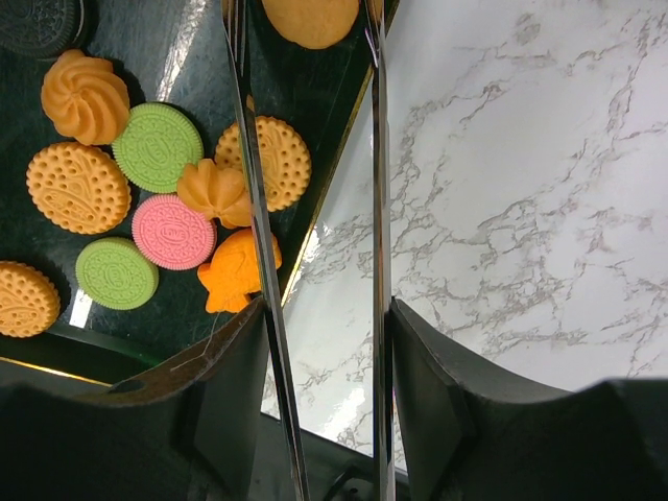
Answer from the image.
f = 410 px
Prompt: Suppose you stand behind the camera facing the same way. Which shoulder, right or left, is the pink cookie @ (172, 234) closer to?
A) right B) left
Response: B) left

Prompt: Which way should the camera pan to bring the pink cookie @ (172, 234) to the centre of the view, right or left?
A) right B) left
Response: B) left

